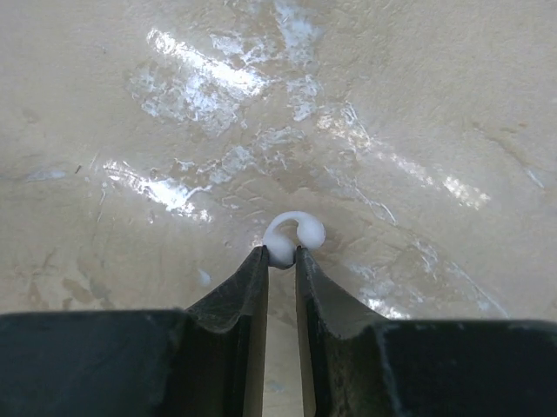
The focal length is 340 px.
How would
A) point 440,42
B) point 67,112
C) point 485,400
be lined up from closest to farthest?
point 485,400 → point 440,42 → point 67,112

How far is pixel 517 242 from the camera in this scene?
0.16m

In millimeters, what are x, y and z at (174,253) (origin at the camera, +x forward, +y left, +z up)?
(179, 58, -21)

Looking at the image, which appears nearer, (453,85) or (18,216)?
(453,85)

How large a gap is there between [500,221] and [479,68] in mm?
72

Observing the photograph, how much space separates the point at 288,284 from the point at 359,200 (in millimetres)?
55

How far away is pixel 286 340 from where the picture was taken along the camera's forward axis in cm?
17.9

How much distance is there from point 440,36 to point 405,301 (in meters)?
0.13

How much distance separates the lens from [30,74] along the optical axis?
17.6 centimetres

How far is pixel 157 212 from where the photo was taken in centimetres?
17.8

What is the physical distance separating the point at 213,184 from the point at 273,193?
3.1 centimetres

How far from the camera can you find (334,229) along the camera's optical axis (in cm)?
16.9

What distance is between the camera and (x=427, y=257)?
0.17 meters

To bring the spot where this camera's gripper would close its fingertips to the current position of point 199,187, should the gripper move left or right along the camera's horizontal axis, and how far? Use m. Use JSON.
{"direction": "left", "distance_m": 0.042}

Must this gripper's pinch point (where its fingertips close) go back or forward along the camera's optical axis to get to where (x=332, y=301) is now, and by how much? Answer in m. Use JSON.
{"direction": "back", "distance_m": 0.064}

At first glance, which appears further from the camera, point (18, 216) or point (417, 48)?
point (18, 216)

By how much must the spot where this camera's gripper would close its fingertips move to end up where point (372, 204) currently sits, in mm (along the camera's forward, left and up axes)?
(17, -44, 22)

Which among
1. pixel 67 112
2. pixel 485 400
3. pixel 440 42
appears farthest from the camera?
pixel 67 112

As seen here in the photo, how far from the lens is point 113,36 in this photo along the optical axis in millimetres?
169

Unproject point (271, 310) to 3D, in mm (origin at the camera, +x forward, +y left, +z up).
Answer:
(178, 7, -50)

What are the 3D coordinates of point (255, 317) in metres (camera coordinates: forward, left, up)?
(0.078, 0.007, -0.024)

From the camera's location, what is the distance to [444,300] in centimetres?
16.8

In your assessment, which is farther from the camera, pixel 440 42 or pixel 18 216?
pixel 18 216

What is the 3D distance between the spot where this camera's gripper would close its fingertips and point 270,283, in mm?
33

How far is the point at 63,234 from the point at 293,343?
0.14 m

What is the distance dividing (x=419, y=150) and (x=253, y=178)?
0.08 metres

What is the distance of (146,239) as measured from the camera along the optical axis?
18.0 cm
